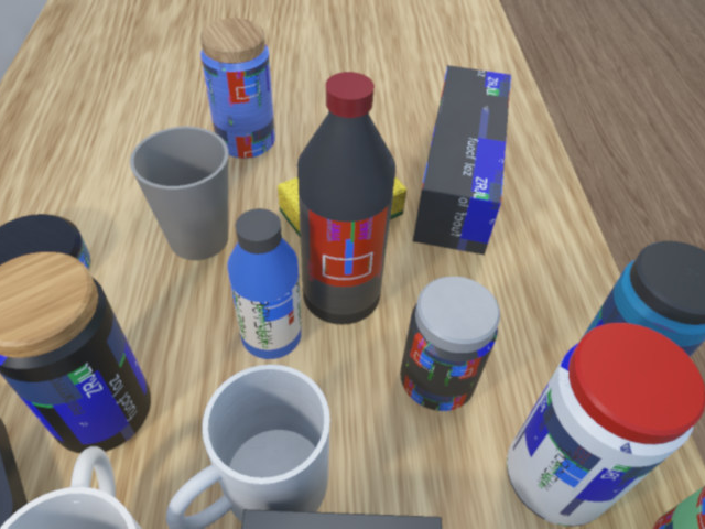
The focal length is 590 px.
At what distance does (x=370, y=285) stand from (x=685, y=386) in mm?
232

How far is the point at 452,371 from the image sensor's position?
15.65 inches

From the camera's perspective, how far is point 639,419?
29.2 cm

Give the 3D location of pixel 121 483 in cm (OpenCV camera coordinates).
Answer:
(-16.0, 15.1, 40.5)

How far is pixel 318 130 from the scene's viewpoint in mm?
383

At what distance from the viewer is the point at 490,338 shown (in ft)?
1.268

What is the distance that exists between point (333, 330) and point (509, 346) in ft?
0.484

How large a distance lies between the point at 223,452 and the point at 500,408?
21.1 cm

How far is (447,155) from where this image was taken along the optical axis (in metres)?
0.537

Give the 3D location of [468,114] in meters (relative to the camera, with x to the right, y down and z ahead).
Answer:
(0.115, -0.149, 0.580)

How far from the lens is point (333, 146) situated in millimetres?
373

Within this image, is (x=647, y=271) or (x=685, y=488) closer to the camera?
(x=647, y=271)

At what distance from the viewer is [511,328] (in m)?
0.501

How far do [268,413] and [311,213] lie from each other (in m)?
0.143

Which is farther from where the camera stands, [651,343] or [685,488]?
[685,488]

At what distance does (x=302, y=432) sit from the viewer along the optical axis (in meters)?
0.423

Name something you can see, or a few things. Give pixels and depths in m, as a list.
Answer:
- jar (239, 86): 0.555 m
- cup (191, 205): 0.471 m
- mug (78, 501): 0.325 m
- box (465, 162): 0.532 m

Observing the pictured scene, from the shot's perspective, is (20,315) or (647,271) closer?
(20,315)
